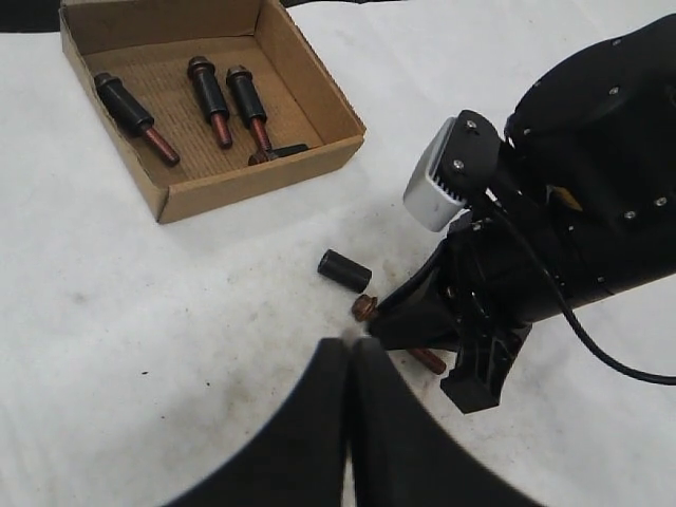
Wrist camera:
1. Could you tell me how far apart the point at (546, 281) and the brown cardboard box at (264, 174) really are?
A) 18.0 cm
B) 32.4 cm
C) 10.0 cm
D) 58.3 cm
A
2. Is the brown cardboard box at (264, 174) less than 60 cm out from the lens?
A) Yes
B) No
A
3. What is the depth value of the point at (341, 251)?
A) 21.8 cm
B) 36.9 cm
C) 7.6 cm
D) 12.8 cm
B
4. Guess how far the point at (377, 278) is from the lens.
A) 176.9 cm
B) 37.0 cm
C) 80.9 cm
B
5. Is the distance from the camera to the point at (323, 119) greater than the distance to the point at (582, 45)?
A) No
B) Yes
A
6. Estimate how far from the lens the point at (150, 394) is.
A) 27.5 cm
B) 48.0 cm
A
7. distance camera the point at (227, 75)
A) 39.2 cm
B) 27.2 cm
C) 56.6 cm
A
